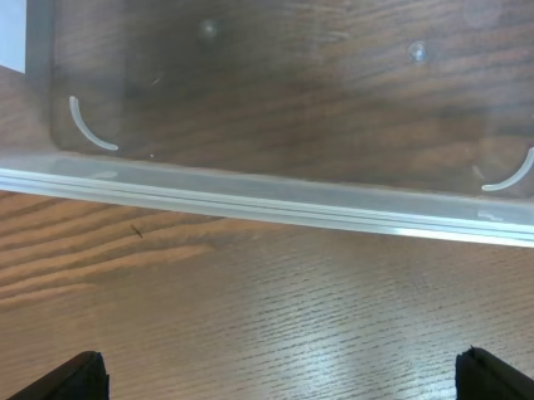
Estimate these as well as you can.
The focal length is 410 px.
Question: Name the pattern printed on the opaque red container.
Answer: the container is clear, not opaque red

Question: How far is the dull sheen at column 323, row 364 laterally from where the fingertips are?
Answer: right: 1.5 cm

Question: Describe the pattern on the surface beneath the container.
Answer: brown wood grain

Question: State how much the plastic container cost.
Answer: I can't tell the container's cost from the photo.

